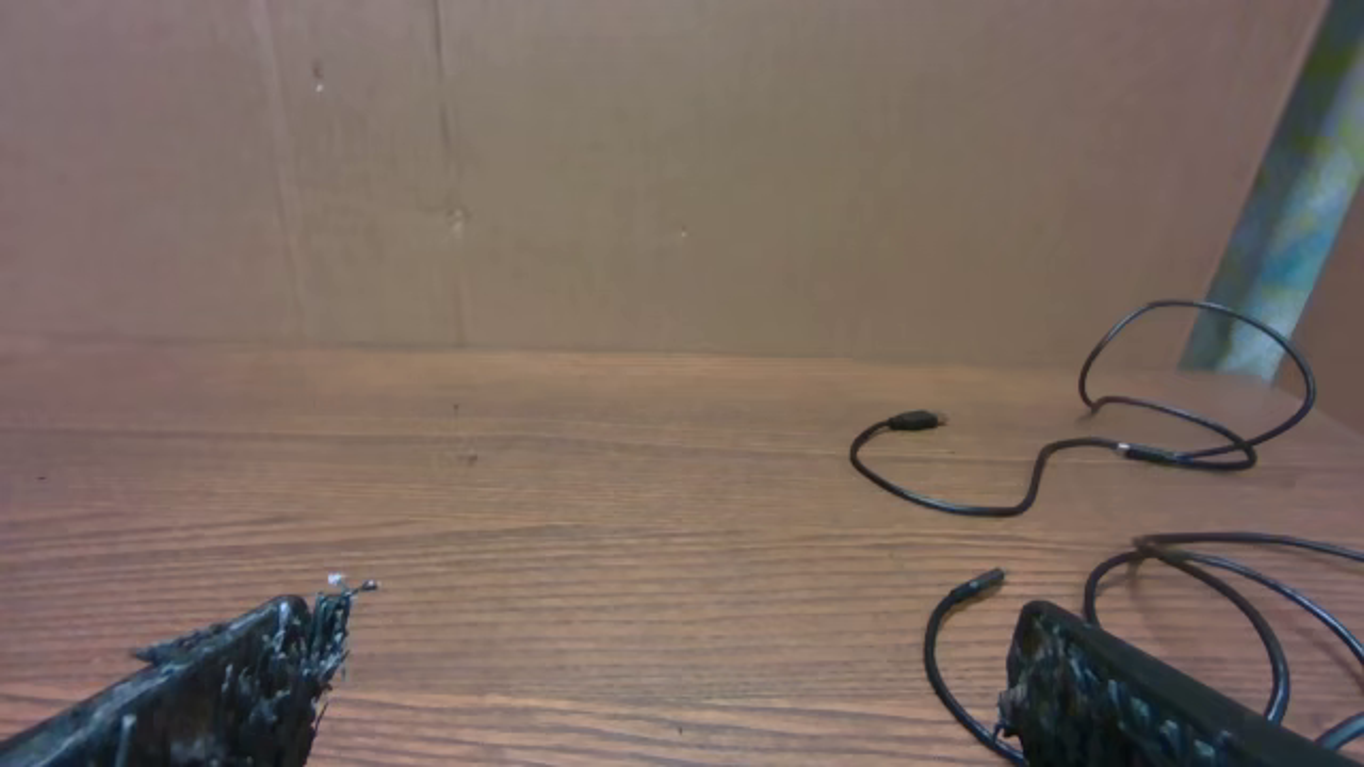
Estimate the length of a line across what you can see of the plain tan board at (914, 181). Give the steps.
Actual span ≈ 65.1 cm
Edge pixels: (461, 181), (1249, 181)
Span in pixels = 1249 - 461 = 788 px
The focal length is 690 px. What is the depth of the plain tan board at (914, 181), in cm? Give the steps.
Distance from the camera = focal length · actual span / span in pixels = 690 · 65.1 / 788 = 57.0 cm
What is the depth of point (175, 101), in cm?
54.9
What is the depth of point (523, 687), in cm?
30.3
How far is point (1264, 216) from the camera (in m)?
0.58
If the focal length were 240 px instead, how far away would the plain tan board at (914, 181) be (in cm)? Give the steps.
Distance from the camera = focal length · actual span / span in pixels = 240 · 65.1 / 788 = 19.8 cm
